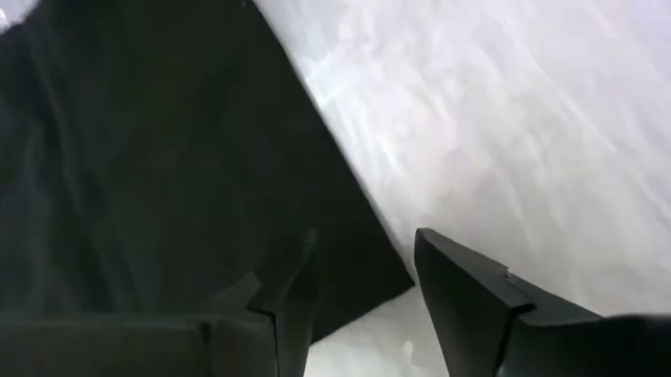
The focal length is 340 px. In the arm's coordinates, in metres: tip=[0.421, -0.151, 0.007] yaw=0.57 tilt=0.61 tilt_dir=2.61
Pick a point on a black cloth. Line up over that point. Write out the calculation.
Black cloth: at (175, 173)
Where the gripper would land: (377, 251)
Gap right in the image ≈ -0.094 m
Gap up in the image ≈ 0.037 m
Image right, in the arm's axes = (cos(yaw), sin(yaw)) = (cos(0.57), sin(0.57)) = (0.842, 0.540)
Image up, in the arm's axes = (-sin(yaw), cos(yaw)) = (-0.540, 0.842)
Move = gap right × image right + gap up × image up = -0.094 × (0.842, 0.540) + 0.037 × (-0.540, 0.842) = (-0.099, -0.020) m
Target = tip + move = (0.421, -0.151) + (-0.099, -0.020) = (0.322, -0.171) m
Distance to move = √((-0.099)² + (-0.020)²) = 0.101 m
Lined up to begin with (within 0.02 m)? 0.101 ≥ 0.02, so no
